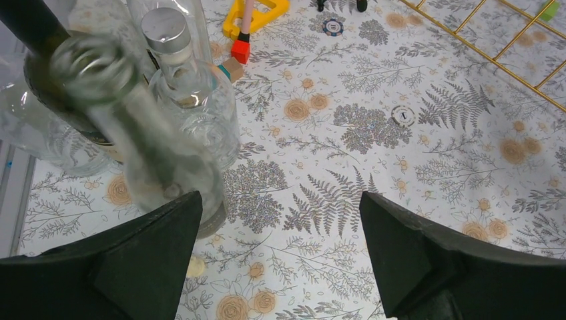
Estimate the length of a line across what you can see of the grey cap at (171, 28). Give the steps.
True size ≈ 3.1 cm
Edge pixels: (145, 37), (186, 23)
Size in pixels = √((186 - 145)² + (37 - 23)²) = 43 px
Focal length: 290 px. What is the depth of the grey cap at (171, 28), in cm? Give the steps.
Distance = focal length × true size / size in pixels = 290 × 3.1 / 43 = 20.9 cm
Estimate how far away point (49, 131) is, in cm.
29.7
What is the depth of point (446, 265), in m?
0.074
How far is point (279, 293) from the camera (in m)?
0.367
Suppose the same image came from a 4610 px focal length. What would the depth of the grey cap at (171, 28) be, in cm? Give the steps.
Distance = focal length × true size / size in pixels = 4610 × 3.1 / 43 = 332.3 cm
